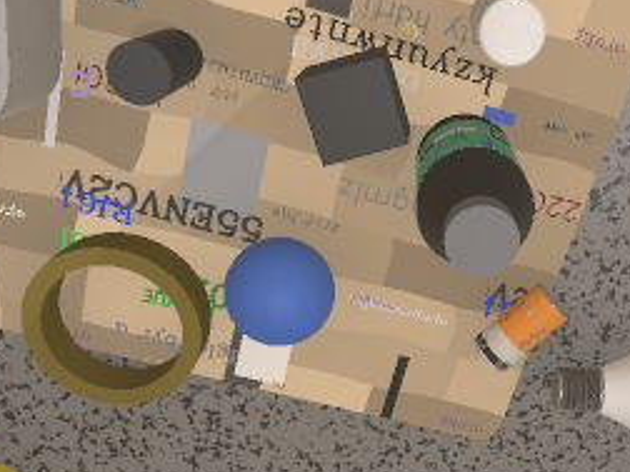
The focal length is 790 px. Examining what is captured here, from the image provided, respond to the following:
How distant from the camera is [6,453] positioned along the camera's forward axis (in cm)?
52.1

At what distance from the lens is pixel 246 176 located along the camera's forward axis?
17.27 inches

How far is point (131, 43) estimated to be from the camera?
1.197 ft

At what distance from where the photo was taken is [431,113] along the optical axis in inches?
16.29

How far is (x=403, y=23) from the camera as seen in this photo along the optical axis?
400 millimetres

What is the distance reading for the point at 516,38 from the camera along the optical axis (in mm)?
330

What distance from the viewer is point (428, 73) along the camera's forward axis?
0.407m

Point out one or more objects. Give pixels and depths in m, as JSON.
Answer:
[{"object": "ball", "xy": [278, 290], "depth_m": 0.398}, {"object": "battery", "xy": [521, 328], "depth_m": 0.422}, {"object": "bottle", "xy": [471, 196], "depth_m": 0.315}, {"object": "bulb", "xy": [628, 390], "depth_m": 0.412}, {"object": "block", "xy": [353, 106], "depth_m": 0.375}, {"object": "cylinder", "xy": [508, 26], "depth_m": 0.329}]

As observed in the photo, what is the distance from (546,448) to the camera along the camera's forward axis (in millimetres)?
476
